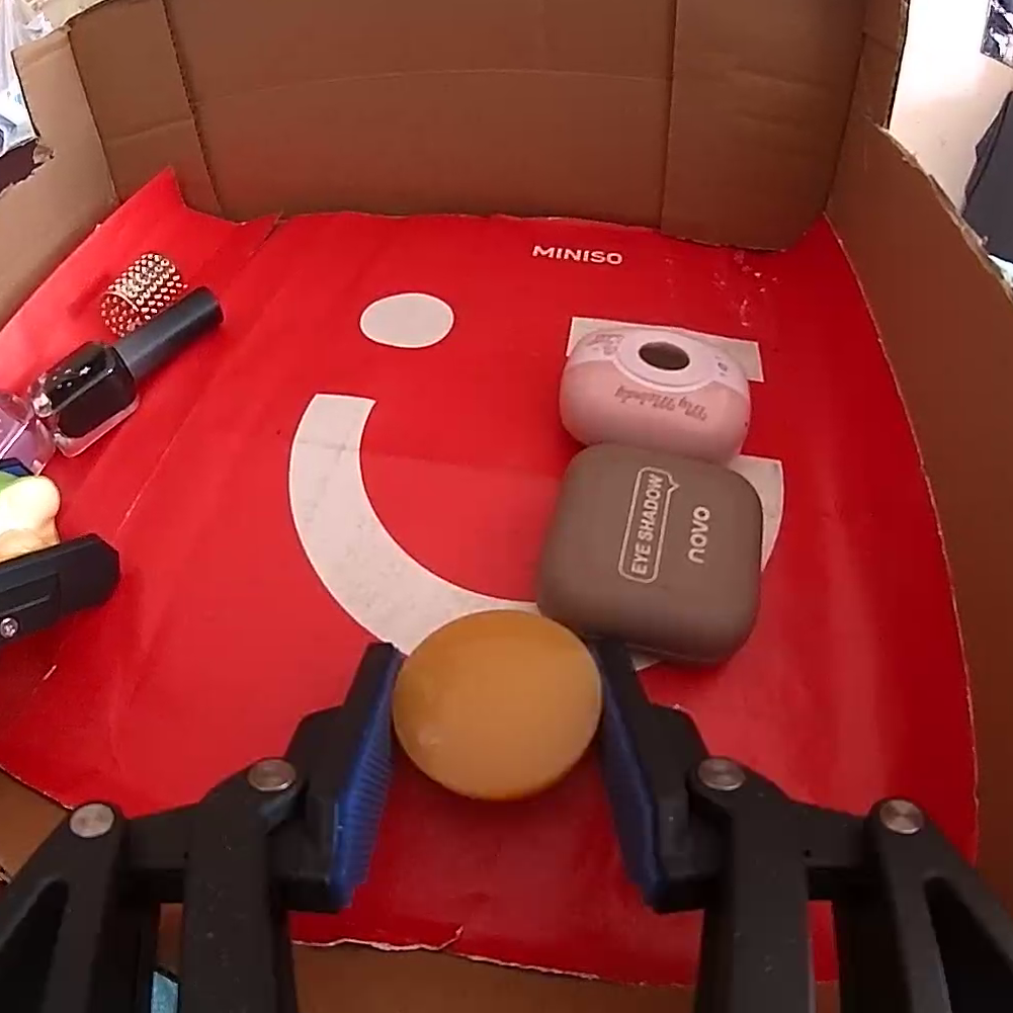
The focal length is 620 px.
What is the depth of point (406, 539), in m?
0.150
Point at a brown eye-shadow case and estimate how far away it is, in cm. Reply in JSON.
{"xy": [649, 555], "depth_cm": 12.4}
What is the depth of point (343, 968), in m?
0.075
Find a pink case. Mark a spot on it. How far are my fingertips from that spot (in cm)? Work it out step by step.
Where the fingertips would meet: pixel (498, 672), depth ~ 12.9 cm
Pink case: pixel (654, 398), depth ~ 14.4 cm
Ahead = object depth - fingertip depth = 14.4 - 12.9 = 1.5 cm
Right of the fingertips ~ 3.8 cm
Down from the fingertips ~ -6.1 cm
Straight-line distance = sqrt(ahead**2 + right**2 + down**2) = sqrt(1.5**2 + 3.8**2 + (-6.1)**2) = 7.3 cm
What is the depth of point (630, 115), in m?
0.196
